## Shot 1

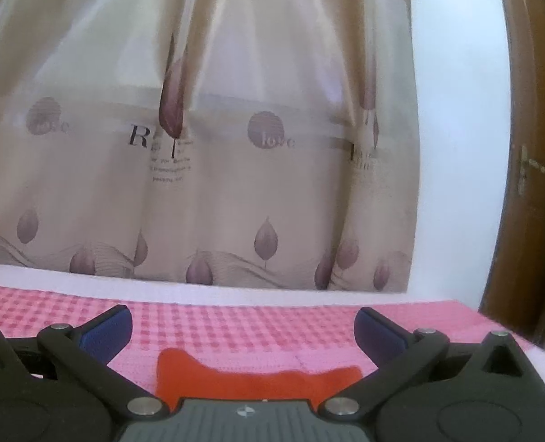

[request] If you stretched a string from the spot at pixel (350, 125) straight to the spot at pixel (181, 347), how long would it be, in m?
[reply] 0.549
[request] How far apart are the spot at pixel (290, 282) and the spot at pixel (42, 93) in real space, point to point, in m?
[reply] 0.646
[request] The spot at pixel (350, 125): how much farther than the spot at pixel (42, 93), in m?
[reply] 0.212
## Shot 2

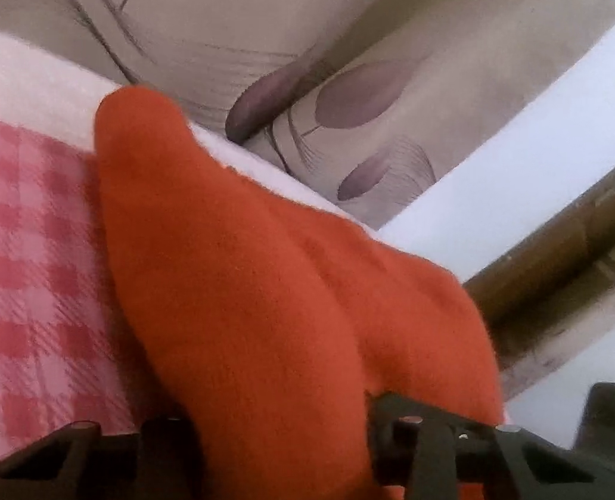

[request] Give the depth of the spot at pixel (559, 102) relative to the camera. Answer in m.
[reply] 0.500
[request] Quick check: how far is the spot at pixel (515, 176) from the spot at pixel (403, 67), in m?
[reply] 0.386
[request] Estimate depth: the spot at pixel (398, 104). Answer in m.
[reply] 0.345
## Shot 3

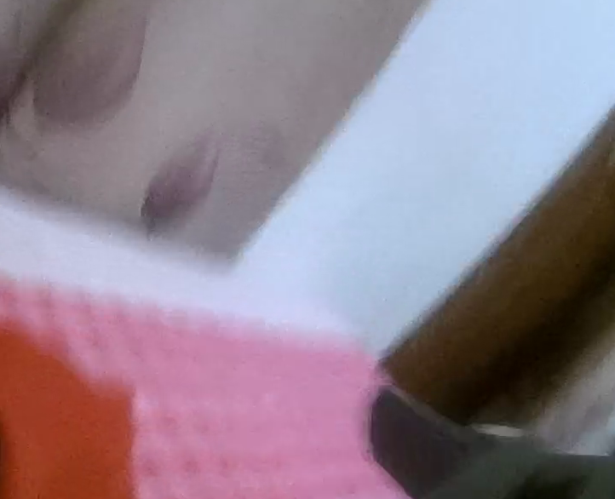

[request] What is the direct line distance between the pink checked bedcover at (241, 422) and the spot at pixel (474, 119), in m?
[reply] 0.364
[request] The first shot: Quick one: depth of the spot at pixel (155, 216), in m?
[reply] 0.606
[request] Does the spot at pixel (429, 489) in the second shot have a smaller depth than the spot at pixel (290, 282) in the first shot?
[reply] yes
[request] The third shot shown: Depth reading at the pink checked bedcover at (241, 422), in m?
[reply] 0.339
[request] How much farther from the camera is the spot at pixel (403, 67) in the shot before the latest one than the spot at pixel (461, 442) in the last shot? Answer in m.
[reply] 0.203
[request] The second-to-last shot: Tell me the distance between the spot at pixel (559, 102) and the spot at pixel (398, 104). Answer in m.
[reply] 0.311
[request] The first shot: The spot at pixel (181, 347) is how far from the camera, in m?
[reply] 0.426
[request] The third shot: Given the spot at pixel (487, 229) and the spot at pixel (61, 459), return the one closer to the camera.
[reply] spot at pixel (61, 459)
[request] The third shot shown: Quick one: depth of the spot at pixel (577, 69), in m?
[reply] 0.608
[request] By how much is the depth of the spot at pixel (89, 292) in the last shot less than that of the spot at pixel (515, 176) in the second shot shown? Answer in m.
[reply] 0.283
